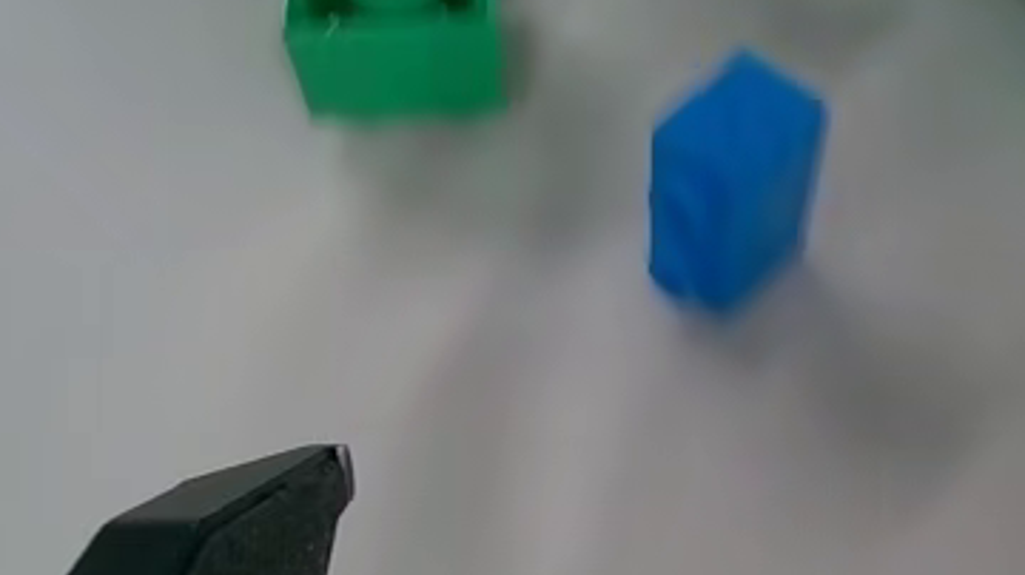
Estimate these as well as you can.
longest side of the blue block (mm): 39
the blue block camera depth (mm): 150
